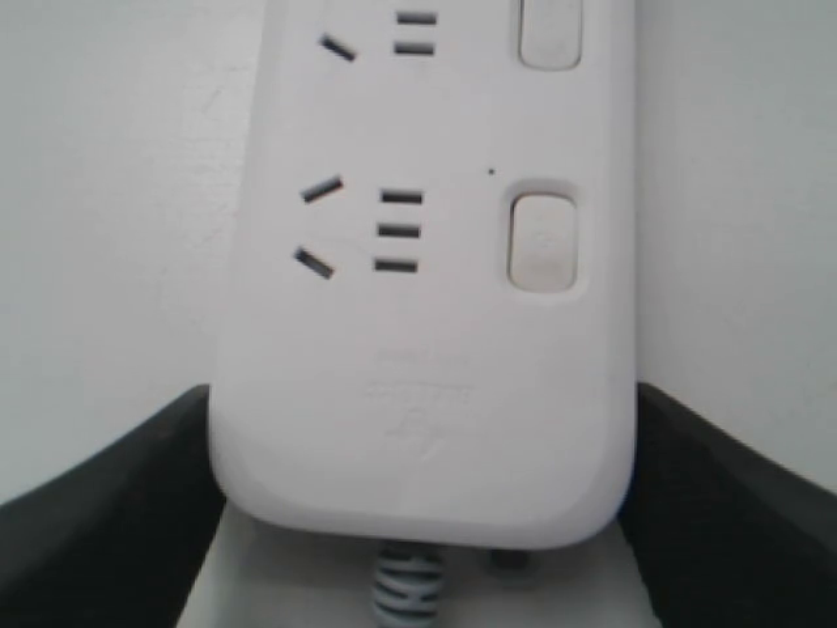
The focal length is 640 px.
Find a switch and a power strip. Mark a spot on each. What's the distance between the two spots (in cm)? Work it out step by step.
Switch: pixel (544, 229), depth ≈ 11.0 cm
Power strip: pixel (425, 380), depth ≈ 10.2 cm
Offset across the image ≈ 3.2 cm
Depth offset = 11.0 - 10.2 = 0.8 cm
Straight-line distance = √(offset across the image² + depth offset²) = √(3.2² + 0.8²) = 3.3 cm
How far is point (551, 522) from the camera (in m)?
0.10
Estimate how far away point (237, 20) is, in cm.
15.8
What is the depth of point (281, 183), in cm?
11.2
